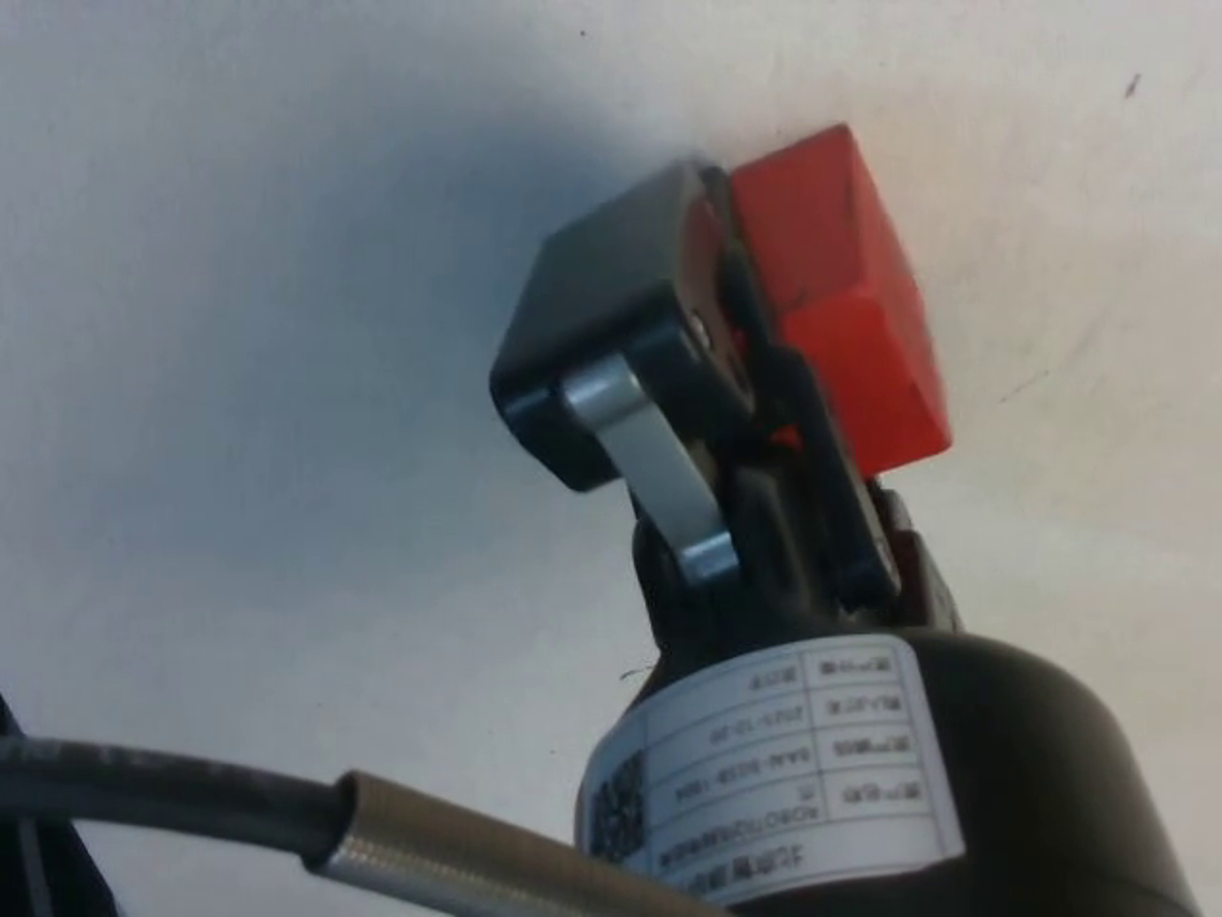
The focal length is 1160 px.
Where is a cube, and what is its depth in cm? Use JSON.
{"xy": [839, 289], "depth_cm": 20.3}
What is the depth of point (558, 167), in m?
0.24
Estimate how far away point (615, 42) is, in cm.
22.0
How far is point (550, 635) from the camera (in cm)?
38.7
